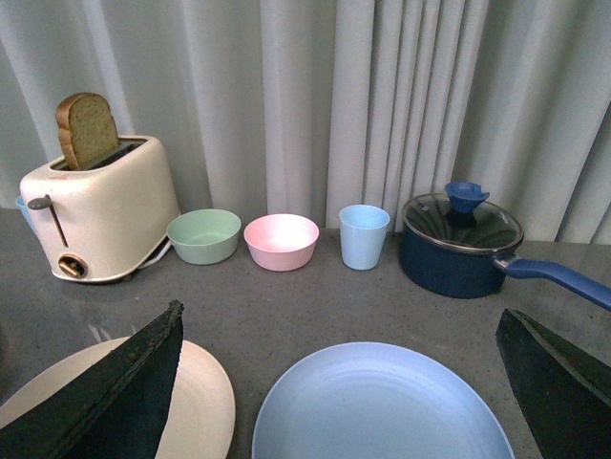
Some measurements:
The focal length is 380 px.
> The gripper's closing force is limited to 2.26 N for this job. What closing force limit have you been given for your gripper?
2.26 N
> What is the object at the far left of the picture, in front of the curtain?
It is a cream toaster with a slice of bread sticking out of the top.
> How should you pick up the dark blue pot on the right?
Grip its long handle and keep it level.
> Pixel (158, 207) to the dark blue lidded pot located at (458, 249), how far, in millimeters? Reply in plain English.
The distance separating pixel (158, 207) and the dark blue lidded pot located at (458, 249) is roughly 453 millimetres.
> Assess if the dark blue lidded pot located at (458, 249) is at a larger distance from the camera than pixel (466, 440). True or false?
True
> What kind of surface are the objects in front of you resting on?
They are resting on a dark grey, flat surface.
